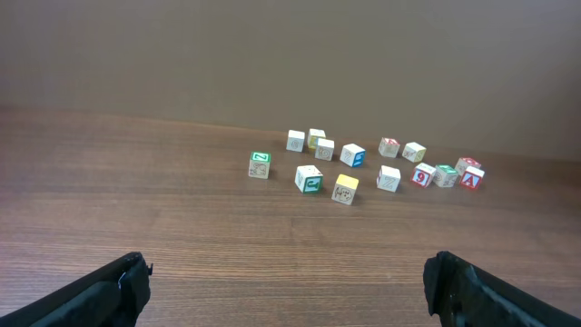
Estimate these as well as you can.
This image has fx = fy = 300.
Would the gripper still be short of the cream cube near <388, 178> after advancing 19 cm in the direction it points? yes
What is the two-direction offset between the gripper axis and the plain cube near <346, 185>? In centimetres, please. right 7.9 cm, down 14.2 cm
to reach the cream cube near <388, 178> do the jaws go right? yes
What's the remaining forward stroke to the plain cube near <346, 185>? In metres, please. 0.296 m
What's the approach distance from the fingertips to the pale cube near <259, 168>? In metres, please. 0.333 m
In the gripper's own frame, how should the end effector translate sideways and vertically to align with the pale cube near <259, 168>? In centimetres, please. left 4.9 cm, down 13.3 cm
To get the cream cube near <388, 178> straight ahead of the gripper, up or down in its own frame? down
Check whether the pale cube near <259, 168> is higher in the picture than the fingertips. yes
